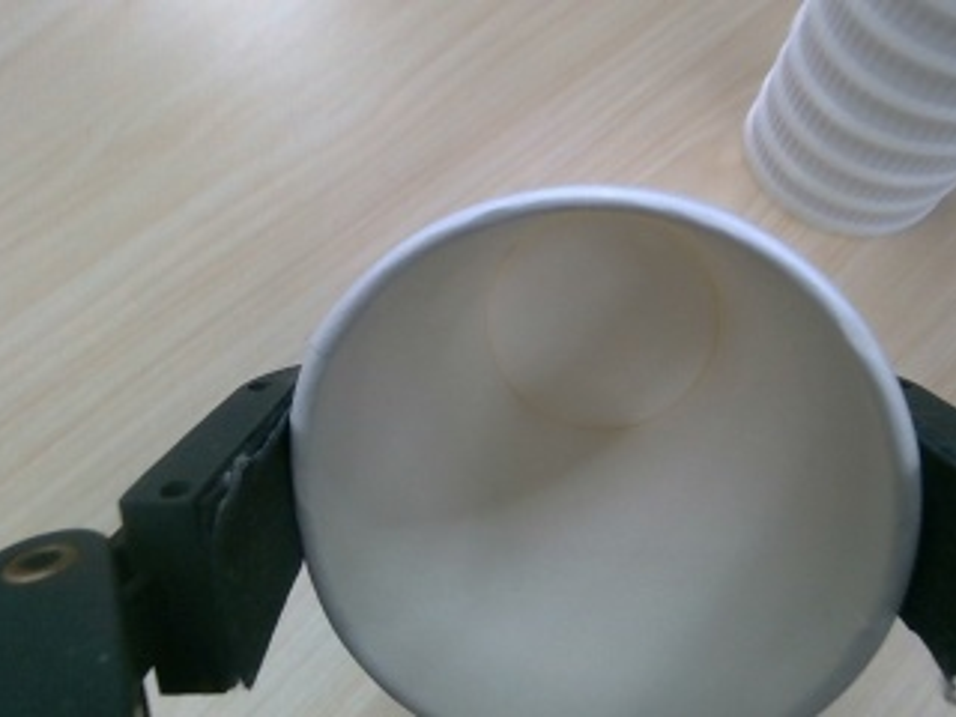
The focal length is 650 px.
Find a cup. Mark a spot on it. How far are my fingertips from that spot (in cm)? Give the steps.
Where the fingertips would meet: at (563, 401), depth ~ 11.4 cm
Cup: at (607, 485), depth ~ 12.0 cm
Forward = object depth - fingertip depth = 12.0 - 11.4 = 0.6 cm
Right of the fingertips ~ 0.9 cm
Down from the fingertips ~ 1.6 cm
Distance = sqrt(forward**2 + right**2 + down**2) = sqrt(0.6**2 + 0.9**2 + 1.6**2) = 1.9 cm
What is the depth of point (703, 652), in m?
0.09
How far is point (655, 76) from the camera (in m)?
0.27
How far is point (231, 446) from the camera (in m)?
0.07
